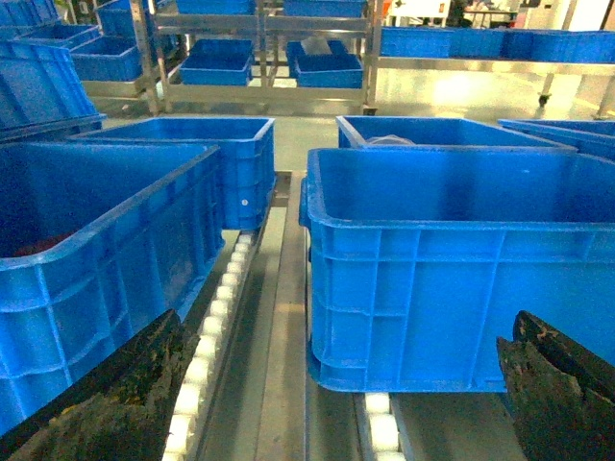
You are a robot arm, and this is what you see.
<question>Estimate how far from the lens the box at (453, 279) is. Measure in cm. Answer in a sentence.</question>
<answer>From where the picture was taken, the box at (453, 279) is about 28.5 cm away.</answer>
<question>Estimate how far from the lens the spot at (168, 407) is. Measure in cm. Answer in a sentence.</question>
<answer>From where the picture was taken, the spot at (168, 407) is about 8.4 cm away.</answer>
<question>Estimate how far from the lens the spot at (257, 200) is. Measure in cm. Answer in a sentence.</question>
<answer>From where the picture was taken, the spot at (257, 200) is about 69.5 cm away.</answer>
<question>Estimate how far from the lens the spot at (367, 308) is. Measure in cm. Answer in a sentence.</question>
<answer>From where the picture was taken, the spot at (367, 308) is about 30.5 cm away.</answer>
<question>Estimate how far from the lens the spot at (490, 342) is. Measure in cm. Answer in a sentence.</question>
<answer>From where the picture was taken, the spot at (490, 342) is about 30.8 cm away.</answer>
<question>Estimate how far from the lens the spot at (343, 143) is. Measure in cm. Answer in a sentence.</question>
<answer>From where the picture was taken, the spot at (343, 143) is about 80.9 cm away.</answer>
